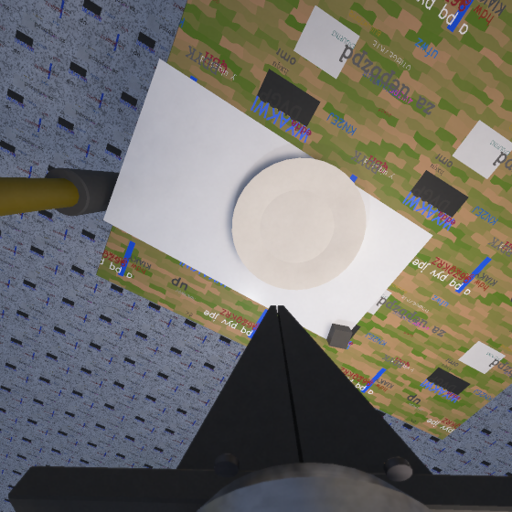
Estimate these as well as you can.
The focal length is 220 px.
To land the fingertips on the plate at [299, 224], translate the gripper 3 in to the right, 0 in up and 12 in forward.
The lateral shift required before the jaws line up with the block is 7 in to the right.
The sideways and vertical offset from the gripper's axis to point [229, 37] is 3 in to the left and 12 in up.
The displacement from the fingertips to point [165, 194] in the end-effector frame is 8 in to the left, 2 in up and 13 in forward.
The block lies at roughly 19 in from the camera.
The axial distance from the jaws to point [158, 241] is 13 in.
